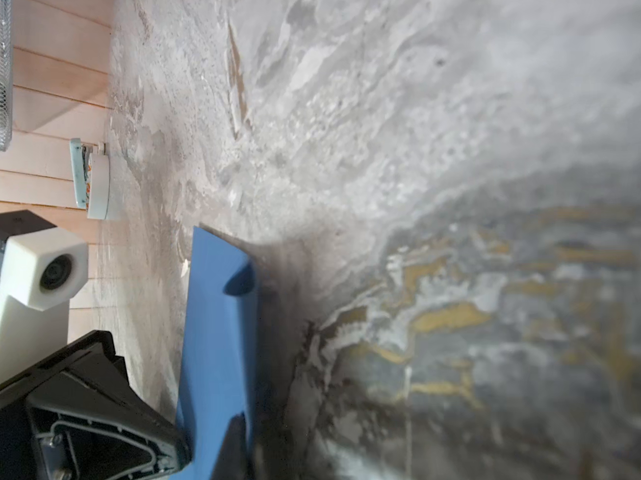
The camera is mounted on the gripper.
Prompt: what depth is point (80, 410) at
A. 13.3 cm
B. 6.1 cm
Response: A.

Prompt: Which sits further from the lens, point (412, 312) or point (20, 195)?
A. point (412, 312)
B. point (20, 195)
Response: B.

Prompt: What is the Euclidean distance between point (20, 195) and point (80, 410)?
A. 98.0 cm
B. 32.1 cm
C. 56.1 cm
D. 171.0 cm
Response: C.

